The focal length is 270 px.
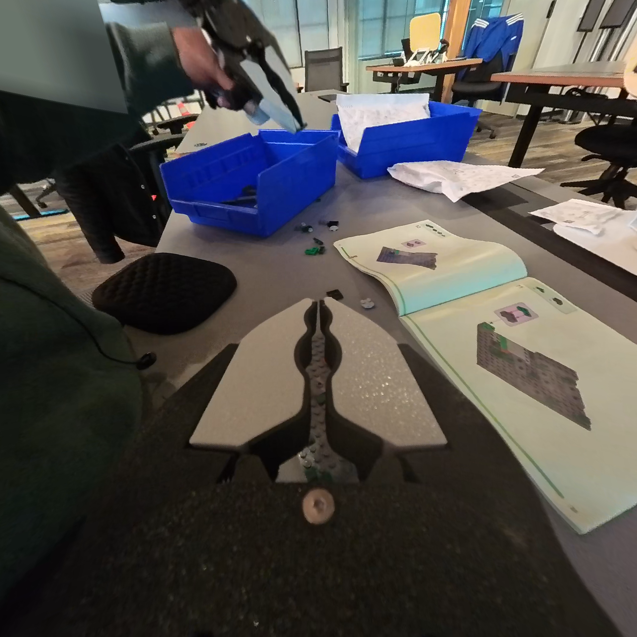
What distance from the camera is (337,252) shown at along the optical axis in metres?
0.40

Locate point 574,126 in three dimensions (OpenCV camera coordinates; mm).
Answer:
(3472, -2604, 3620)

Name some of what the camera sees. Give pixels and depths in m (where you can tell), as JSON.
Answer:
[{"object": "grey studded lego assembly", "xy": [318, 413]}, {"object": "grey table", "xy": [275, 275], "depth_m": 0.373}]

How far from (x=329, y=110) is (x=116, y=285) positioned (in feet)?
3.85

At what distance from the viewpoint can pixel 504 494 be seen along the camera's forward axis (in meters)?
0.06

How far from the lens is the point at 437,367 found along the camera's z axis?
247mm

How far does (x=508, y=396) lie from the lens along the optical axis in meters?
0.22

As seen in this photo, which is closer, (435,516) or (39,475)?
(435,516)

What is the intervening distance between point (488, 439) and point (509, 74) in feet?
8.20

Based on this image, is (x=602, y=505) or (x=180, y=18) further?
(x=180, y=18)

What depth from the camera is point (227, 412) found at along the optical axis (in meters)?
0.07

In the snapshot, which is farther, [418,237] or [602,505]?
[418,237]

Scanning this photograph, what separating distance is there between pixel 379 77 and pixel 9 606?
440.2 centimetres

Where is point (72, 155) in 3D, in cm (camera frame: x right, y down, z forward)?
(-31.7, -21.0, 34.5)

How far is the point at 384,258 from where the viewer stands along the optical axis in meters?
0.37

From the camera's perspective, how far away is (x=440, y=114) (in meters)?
0.70

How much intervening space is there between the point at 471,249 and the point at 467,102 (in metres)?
5.21

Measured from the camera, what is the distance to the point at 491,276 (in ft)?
1.03
